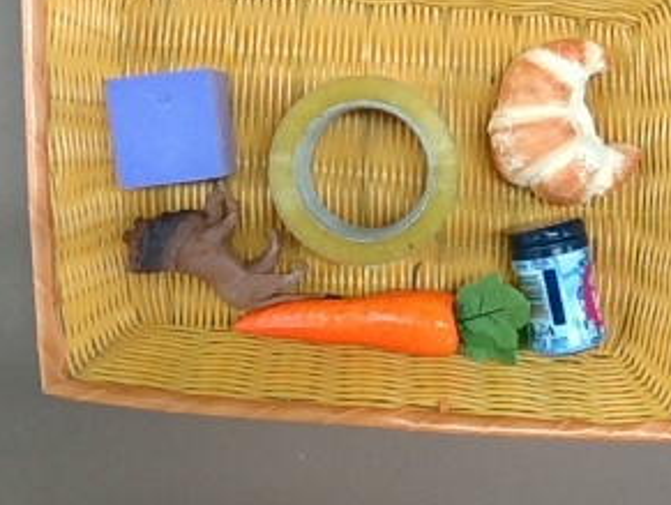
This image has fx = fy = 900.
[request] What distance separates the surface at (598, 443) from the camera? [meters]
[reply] 0.565 m.
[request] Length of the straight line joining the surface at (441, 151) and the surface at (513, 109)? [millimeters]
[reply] About 51 mm apart.
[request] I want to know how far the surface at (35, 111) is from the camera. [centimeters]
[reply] That's 49.0 cm.
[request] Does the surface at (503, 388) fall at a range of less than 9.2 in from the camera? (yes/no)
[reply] no
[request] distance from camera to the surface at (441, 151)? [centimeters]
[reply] Roughly 51.6 cm from the viewpoint.
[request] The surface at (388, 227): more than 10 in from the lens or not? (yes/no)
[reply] yes
